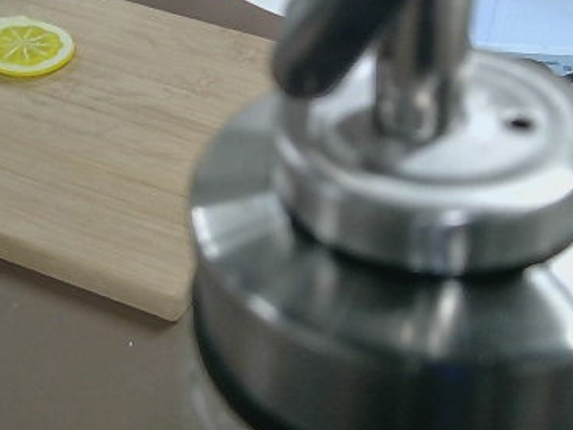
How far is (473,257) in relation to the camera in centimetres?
13.7

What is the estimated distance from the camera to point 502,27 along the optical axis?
0.747 m

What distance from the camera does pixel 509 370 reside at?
13.6 cm

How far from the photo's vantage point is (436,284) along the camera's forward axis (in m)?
0.143

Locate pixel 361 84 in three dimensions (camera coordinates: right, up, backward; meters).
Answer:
(0.016, 0.029, -0.158)

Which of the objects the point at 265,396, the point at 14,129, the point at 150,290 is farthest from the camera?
the point at 14,129

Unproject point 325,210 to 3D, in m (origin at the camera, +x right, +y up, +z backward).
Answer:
(0.008, 0.001, -0.143)

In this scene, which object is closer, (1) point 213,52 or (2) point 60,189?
(2) point 60,189

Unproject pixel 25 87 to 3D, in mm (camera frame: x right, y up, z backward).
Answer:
(-160, 79, -452)

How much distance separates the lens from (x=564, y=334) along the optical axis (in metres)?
0.138

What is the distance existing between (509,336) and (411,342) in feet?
0.061

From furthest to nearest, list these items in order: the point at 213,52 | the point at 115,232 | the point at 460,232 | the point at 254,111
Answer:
the point at 213,52
the point at 115,232
the point at 254,111
the point at 460,232

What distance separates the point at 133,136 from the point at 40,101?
66mm

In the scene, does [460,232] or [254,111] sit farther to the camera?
[254,111]

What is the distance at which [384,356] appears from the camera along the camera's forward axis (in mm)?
137

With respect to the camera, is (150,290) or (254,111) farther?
(150,290)

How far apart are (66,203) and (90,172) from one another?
0.027 metres

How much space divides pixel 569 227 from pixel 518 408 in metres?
0.036

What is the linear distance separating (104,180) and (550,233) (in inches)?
11.65

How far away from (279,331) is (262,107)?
0.208 feet

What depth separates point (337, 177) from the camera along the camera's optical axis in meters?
0.142

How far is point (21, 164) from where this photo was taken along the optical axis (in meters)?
0.400

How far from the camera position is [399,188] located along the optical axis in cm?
13.8
